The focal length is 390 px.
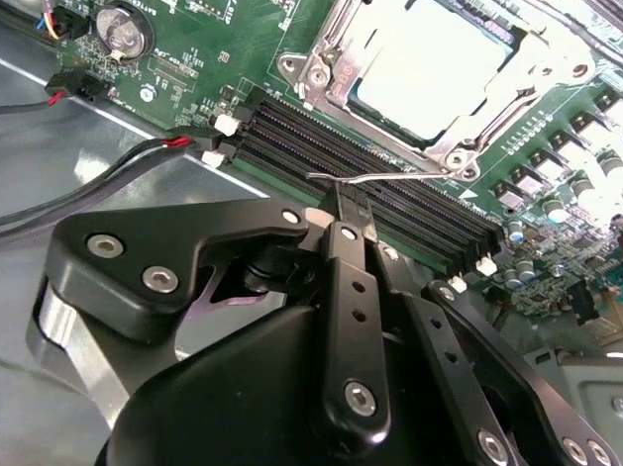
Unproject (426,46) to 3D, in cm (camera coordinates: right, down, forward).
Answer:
(4.1, -6.7, 13.9)

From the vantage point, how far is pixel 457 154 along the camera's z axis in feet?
0.55

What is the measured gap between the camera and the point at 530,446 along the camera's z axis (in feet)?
0.27

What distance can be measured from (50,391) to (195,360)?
0.08m

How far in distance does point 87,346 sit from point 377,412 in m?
0.05

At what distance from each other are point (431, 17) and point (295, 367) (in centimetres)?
12.3

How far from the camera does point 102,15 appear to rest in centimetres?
15.3

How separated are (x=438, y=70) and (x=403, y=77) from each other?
13mm

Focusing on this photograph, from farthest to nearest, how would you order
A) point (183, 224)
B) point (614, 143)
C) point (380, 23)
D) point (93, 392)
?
point (614, 143) > point (380, 23) > point (183, 224) > point (93, 392)

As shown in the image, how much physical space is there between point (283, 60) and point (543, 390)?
0.14 metres

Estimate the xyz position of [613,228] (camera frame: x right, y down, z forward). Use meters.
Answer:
(0.146, -0.002, 0.188)

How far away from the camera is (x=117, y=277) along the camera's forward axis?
0.221 feet

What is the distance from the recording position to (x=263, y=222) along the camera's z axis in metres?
0.10

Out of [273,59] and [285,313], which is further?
[273,59]

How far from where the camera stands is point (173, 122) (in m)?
0.19

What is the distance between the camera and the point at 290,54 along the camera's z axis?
15.6 centimetres

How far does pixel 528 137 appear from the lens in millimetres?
163

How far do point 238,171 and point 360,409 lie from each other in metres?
0.16

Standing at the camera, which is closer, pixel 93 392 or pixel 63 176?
pixel 93 392

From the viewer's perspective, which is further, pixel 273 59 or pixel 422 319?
pixel 273 59

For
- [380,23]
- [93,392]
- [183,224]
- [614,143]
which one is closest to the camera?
[93,392]

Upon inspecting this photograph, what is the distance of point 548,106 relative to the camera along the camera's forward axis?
153mm

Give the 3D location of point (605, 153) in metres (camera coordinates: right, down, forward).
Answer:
(0.122, -0.033, 0.162)
